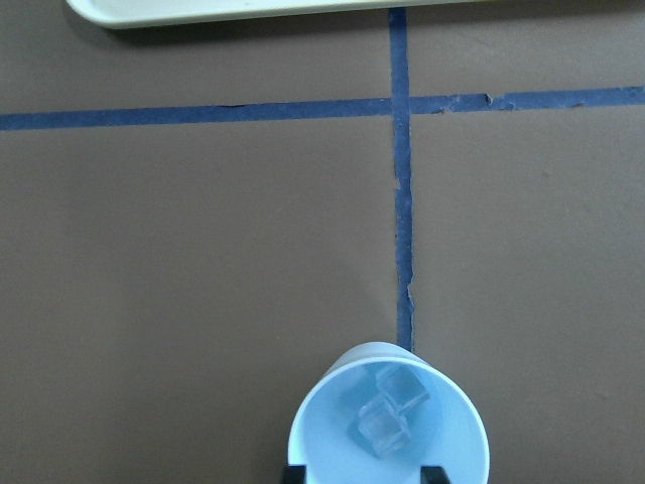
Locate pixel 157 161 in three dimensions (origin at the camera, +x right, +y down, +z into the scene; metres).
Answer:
(-0.097, -0.046, 0.271)

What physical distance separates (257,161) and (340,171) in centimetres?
4.8

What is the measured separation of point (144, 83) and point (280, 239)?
122 mm

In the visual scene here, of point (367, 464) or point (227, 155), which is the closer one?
point (367, 464)

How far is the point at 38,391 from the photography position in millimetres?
273

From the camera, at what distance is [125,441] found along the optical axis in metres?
0.269

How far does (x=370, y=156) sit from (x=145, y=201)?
0.434ft

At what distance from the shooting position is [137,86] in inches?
10.72

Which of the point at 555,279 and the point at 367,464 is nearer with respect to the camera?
the point at 367,464

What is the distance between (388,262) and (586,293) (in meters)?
0.109

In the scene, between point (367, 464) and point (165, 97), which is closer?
point (367, 464)

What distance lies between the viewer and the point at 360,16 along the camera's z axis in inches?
10.44

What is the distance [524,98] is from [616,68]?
5.2 cm

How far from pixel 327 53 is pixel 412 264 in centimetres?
12.9

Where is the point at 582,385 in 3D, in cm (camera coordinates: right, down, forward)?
(14.1, 7.9, 25.4)

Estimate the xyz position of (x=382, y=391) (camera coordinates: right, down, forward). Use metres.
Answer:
(0.032, 0.082, 0.254)

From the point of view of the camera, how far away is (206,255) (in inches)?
10.57

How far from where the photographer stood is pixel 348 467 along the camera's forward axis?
9.04 inches

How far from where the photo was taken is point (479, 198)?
0.851ft

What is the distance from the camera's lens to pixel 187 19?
0.263 metres

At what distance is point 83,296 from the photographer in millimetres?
272
